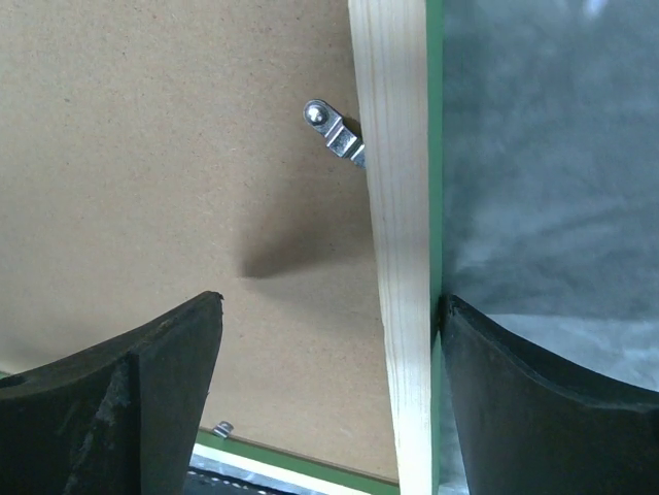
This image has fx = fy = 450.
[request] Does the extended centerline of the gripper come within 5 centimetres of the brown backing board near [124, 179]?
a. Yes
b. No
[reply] b. No
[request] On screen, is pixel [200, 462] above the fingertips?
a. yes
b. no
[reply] b. no
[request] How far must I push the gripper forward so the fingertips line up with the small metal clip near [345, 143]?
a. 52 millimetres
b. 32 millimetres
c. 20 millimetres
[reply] c. 20 millimetres
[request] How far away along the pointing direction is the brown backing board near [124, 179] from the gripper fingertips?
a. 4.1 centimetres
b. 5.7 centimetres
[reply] a. 4.1 centimetres
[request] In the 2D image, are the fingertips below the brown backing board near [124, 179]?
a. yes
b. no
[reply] a. yes
